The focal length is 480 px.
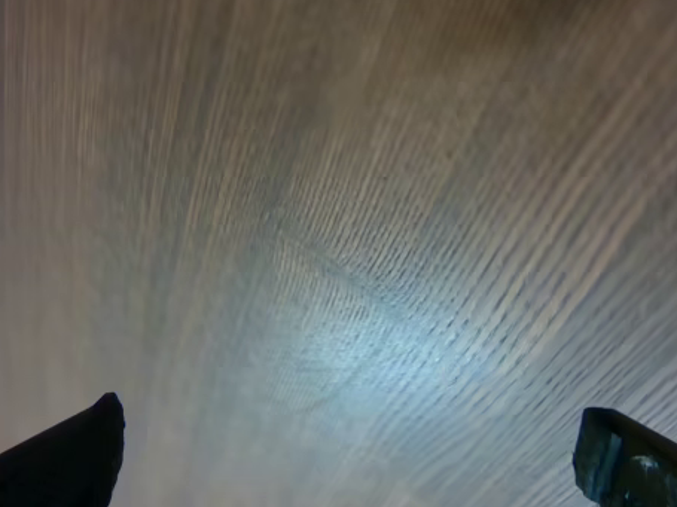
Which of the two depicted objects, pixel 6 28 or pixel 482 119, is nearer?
pixel 482 119

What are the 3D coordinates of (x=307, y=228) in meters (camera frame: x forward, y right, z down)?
(0.178, -0.011, -0.009)

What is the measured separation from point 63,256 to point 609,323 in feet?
0.88

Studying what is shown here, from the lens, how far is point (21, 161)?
259 millimetres

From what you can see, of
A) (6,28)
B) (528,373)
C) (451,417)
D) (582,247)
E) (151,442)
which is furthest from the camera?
(151,442)

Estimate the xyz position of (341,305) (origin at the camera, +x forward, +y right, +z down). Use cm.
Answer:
(18.3, 0.1, 2.0)

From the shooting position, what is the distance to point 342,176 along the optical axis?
163 mm

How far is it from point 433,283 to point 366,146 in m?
0.05

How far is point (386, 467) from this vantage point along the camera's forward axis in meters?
0.20

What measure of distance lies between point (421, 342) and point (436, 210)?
1.94 inches

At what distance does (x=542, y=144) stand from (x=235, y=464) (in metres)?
0.22

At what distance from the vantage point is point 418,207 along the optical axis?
0.501ft

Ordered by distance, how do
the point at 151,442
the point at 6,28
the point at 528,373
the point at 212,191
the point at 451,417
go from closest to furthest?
the point at 528,373 → the point at 451,417 → the point at 212,191 → the point at 6,28 → the point at 151,442

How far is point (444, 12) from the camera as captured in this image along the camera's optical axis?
0.13m

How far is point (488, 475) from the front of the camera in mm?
176

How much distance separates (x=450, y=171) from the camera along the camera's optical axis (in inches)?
5.64

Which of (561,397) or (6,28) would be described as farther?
(6,28)

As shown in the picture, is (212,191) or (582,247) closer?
(582,247)

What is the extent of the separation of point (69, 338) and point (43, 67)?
0.16 m

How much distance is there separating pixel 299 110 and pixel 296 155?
0.60 inches

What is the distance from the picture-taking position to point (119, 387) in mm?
291

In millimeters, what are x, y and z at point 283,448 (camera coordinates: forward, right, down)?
(231, -26, 93)

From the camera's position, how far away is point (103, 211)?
0.24 m
